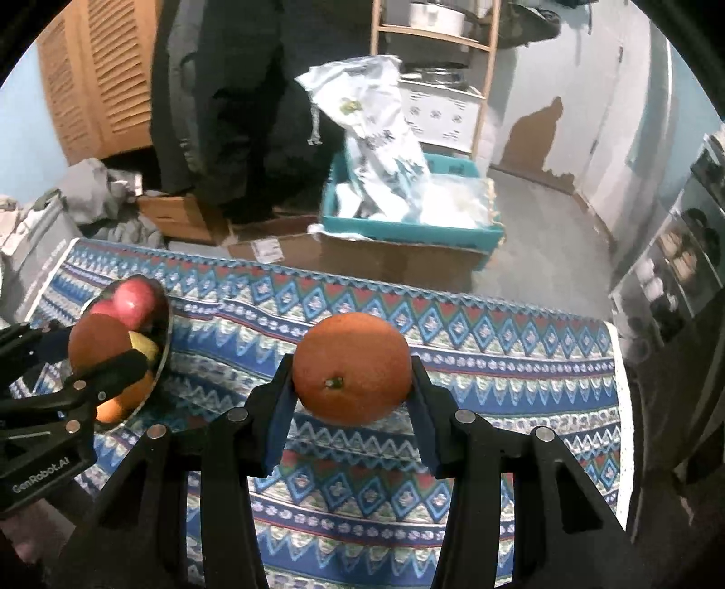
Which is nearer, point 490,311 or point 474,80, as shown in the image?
point 490,311

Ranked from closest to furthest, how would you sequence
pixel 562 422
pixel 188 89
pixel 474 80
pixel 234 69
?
pixel 562 422 < pixel 234 69 < pixel 188 89 < pixel 474 80

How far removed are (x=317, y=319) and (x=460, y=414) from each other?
11.02 inches

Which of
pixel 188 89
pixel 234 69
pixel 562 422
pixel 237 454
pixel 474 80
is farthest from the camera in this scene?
pixel 474 80

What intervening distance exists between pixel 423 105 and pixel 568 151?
131.9 centimetres

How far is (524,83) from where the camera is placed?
0.93 meters

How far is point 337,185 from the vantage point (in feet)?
1.96

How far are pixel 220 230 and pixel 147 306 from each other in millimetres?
706

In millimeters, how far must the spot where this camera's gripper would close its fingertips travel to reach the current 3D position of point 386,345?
41

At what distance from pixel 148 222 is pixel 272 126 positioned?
67.5cm

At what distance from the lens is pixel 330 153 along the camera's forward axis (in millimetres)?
581

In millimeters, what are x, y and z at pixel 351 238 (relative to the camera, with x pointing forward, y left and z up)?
(508, -1, 101)

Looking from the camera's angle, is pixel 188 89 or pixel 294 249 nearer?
pixel 188 89

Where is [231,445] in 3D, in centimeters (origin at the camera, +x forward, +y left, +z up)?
(6.1, 3.1, -4.0)

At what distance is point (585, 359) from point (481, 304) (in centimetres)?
19.5

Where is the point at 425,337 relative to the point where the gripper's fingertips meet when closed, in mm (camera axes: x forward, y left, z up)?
(202, -90, -17)

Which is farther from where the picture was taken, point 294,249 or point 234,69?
point 294,249

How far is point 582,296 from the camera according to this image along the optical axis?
855mm

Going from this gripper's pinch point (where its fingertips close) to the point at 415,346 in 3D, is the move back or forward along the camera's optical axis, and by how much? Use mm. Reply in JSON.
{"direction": "forward", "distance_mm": 197}

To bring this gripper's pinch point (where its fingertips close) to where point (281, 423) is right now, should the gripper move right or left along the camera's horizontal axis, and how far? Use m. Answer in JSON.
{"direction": "left", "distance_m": 0.023}

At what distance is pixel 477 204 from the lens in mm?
478

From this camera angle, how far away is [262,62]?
0.38 m

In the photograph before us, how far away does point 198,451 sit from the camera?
0.201 feet

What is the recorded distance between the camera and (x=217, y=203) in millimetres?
577

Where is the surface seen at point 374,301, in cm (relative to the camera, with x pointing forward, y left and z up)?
(34.9, -3.0, -1.1)

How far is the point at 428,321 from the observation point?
0.34 metres

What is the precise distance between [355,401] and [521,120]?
170.3 cm
